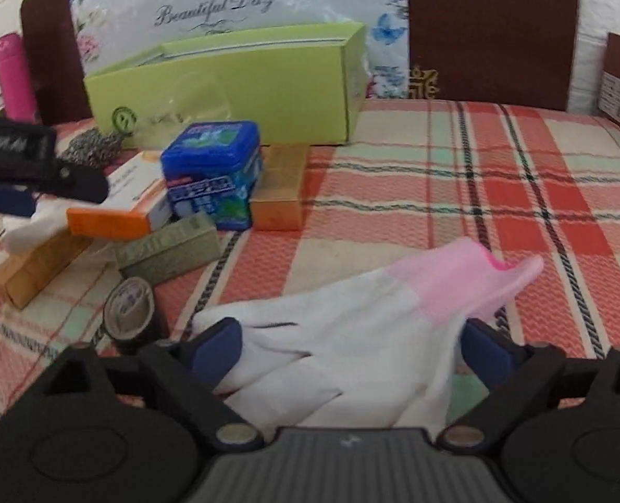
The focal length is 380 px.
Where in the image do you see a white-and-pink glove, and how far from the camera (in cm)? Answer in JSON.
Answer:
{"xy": [379, 308], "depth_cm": 16.0}

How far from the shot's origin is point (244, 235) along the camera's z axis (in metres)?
0.244

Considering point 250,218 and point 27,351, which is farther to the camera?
point 250,218

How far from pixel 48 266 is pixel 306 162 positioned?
198 mm

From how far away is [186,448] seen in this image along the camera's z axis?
5.4cm

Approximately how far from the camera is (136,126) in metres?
0.354

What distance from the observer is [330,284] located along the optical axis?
19.4cm

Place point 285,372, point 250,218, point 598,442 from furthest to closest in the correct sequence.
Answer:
point 250,218 → point 285,372 → point 598,442

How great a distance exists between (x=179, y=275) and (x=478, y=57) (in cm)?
39.3

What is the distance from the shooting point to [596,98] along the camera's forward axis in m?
0.369

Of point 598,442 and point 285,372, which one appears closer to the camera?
point 598,442

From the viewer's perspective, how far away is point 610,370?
65 millimetres

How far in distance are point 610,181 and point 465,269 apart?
193mm

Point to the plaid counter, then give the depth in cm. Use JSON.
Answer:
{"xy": [530, 203], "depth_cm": 24.2}

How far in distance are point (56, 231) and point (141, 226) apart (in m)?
0.074

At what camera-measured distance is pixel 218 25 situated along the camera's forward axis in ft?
1.372

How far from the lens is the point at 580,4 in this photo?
298 mm

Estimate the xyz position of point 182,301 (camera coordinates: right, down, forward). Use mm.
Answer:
(-70, 28, 203)

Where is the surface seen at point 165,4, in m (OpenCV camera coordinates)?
(-0.200, -0.318, 0.408)
